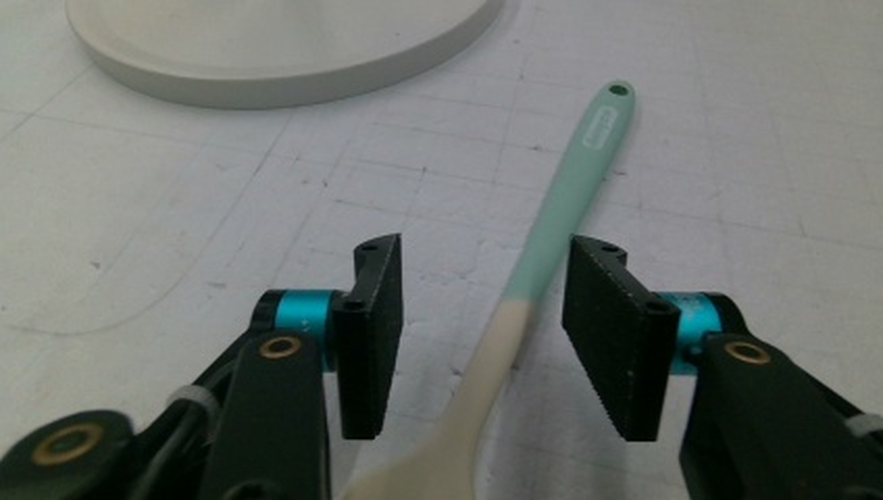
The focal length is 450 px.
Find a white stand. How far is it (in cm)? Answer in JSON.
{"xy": [246, 55], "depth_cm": 17.6}
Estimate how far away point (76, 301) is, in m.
0.126
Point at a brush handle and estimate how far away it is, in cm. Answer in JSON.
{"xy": [602, 128], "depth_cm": 16.1}
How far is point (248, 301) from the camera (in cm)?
12.6
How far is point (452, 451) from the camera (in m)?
0.102
